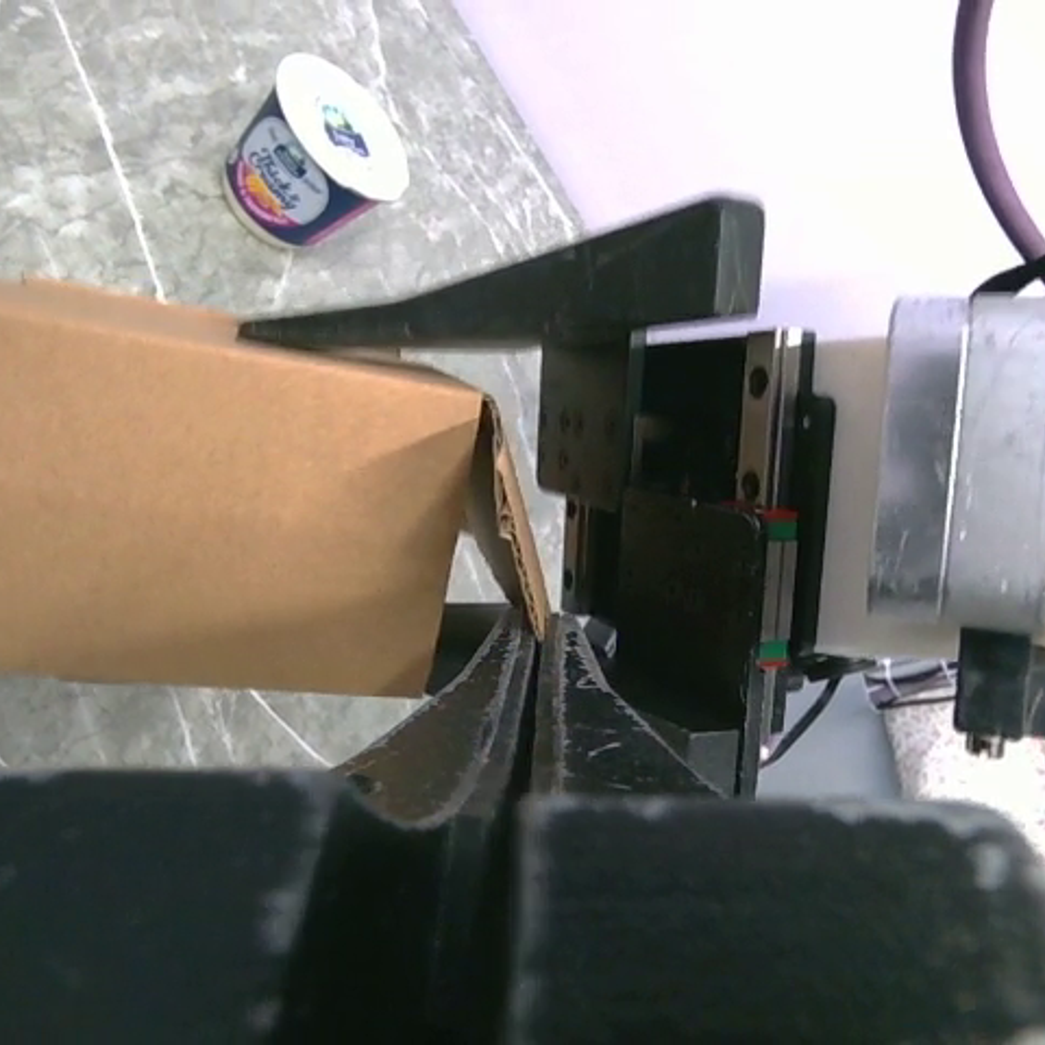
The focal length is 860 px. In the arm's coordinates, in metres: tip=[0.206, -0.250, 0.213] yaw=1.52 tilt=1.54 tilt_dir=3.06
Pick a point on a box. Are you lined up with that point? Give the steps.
Box: pixel (138, 495)
Where the gripper would land, going straight down: (50, 842)
Error right in the picture ~ -0.064 m, ignoring height (the point only appears right of the landing spot because of the viewpoint)
Error up in the picture ~ 0.001 m
Picture right, in the arm's axes = (cos(yaw), sin(yaw)) = (cos(1.52), sin(1.52)) = (0.051, 0.999)
Picture up, in the arm's axes = (-sin(yaw), cos(yaw)) = (-0.999, 0.051)
Move = error right * picture right + error up * picture up = -0.064 * (0.051, 0.999) + 0.001 * (-0.999, 0.051) = (-0.004, -0.064) m
Target = tip + move = (0.206, -0.250) + (-0.004, -0.064) = (0.202, -0.314) m
Length of the move = sqrt((-0.004)**2 + (-0.064)**2) = 0.064 m
Lined up (within 0.02 m)? 0.064 >= 0.02, so no
